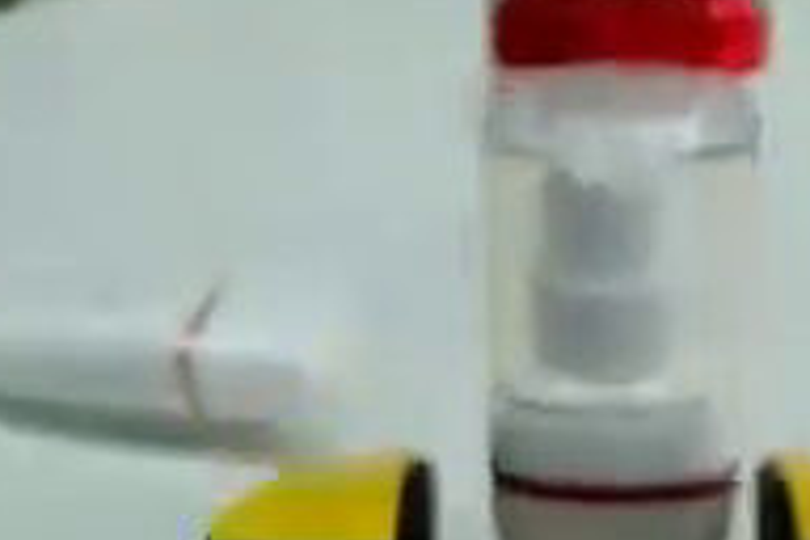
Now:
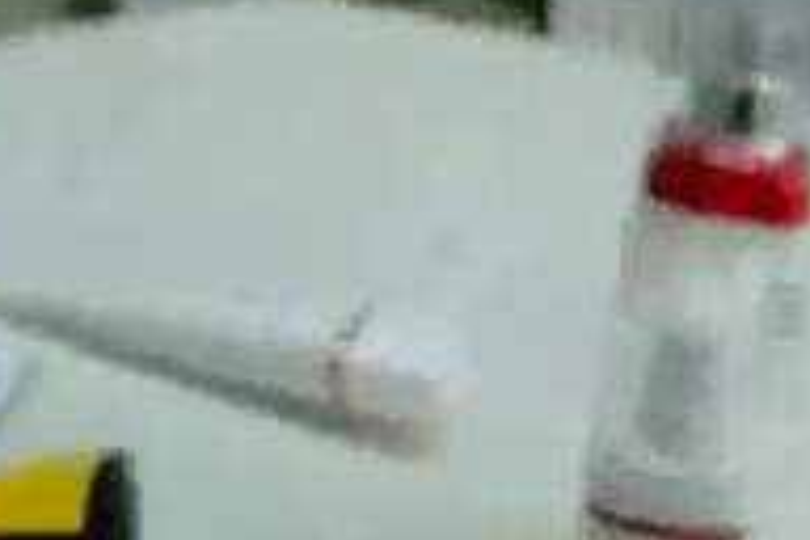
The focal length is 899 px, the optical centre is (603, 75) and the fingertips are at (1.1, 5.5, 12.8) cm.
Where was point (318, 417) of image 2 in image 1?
[170, 431]
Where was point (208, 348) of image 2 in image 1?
[39, 370]
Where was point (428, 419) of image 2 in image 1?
[297, 411]
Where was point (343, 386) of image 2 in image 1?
[197, 388]
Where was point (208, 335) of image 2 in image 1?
[37, 355]
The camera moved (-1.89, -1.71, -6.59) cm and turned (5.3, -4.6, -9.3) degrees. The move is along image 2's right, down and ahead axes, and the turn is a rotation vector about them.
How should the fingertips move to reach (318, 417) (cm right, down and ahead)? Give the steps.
Same point in image 1: (170, 431)
Lens distortion: too large to triangulate
Estimated depth ≈ 27.2 cm
Right of the camera ≈ -9.5 cm
Down from the camera ≈ 11.4 cm
From the fingertips = (right, down, depth) - fingertips = (-9.5, 11.4, 27.2) - (1.1, 5.5, 12.8) = (-10.6, 5.9, 14.4) cm
Between the fingers? no
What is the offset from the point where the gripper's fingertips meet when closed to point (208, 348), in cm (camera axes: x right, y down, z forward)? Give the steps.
Same point in image 1: (39, 370)
Lens distortion: too large to triangulate
Estimated depth ≈ 27.3 cm
Right of the camera ≈ -13.4 cm
Down from the camera ≈ 9.2 cm
From the fingertips = (right, down, depth) - fingertips = (-13.4, 9.2, 27.3) - (1.1, 5.5, 12.8) = (-14.5, 3.7, 14.5) cm
Between the fingers? no
